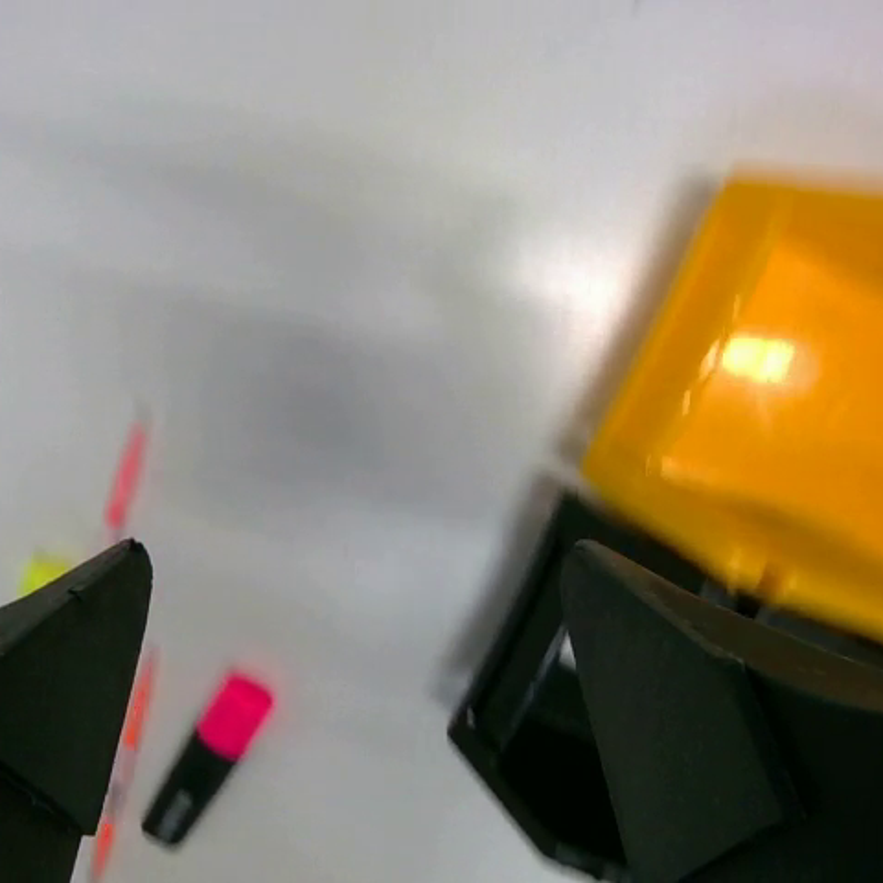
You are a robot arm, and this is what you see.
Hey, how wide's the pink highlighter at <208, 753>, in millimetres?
25 millimetres
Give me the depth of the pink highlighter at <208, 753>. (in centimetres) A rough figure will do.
Roughly 34 centimetres.
